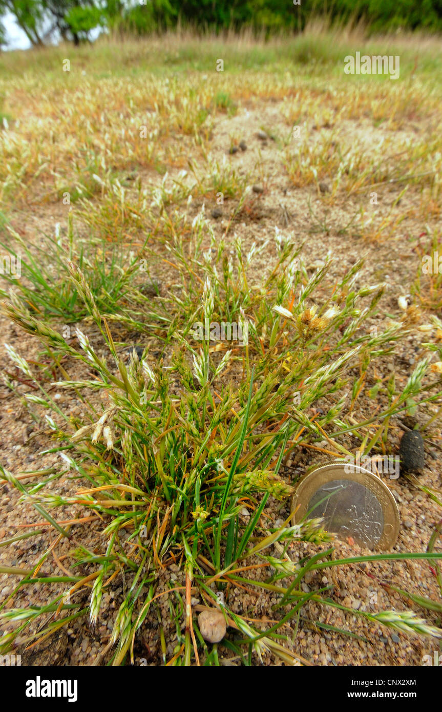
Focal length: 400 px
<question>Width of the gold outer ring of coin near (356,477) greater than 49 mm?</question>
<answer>no</answer>
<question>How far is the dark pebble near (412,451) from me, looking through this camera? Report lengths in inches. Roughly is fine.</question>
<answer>About 4 in.</answer>
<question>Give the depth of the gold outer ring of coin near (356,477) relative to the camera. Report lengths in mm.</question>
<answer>About 86 mm.</answer>
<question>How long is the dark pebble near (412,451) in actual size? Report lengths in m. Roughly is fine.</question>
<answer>It's 0.01 m long.</answer>
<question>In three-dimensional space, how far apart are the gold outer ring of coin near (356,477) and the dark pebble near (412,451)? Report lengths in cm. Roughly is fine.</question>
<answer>About 2 cm.</answer>
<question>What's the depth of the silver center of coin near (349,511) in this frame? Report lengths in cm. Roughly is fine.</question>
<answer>I'd say 8 cm.</answer>
